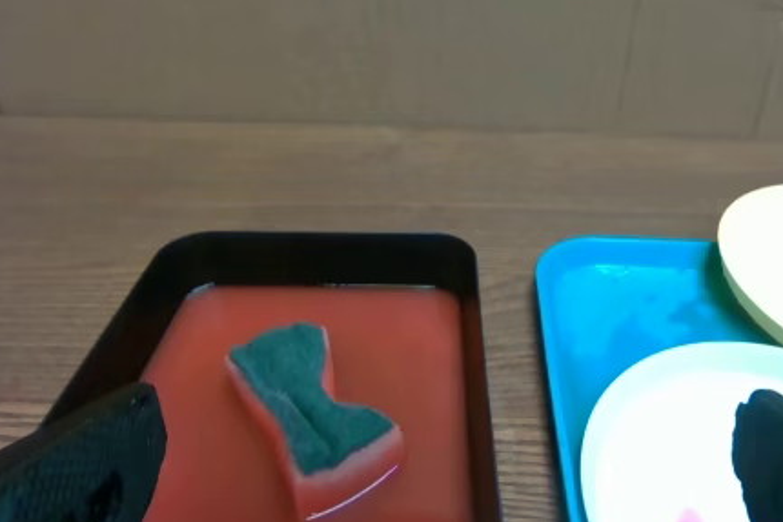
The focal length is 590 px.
Input: Sideways adjustment for the sponge, in meters?
Output: 0.047 to the left
Input: How far away from the viewer does the sponge sit, in meters? Leave out the unit.
Output: 0.248
Input: What's the end-effector-frame vertical offset between the gripper's line and the plate at x=661, y=486, in meters?
Output: 0.155 down
